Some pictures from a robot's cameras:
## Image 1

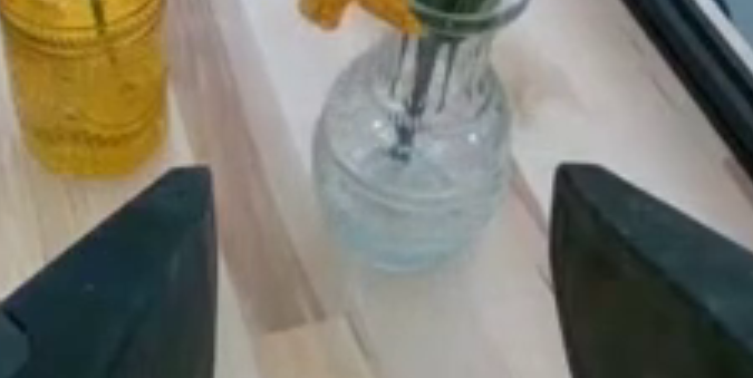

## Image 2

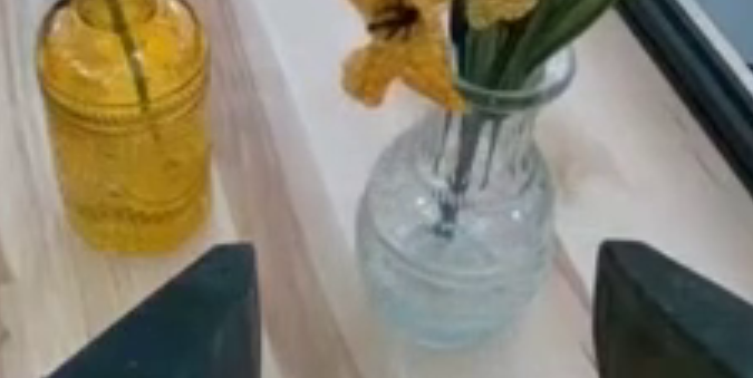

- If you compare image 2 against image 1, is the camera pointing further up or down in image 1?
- down
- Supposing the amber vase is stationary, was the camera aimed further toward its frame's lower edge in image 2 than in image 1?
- no
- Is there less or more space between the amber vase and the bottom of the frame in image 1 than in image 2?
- more
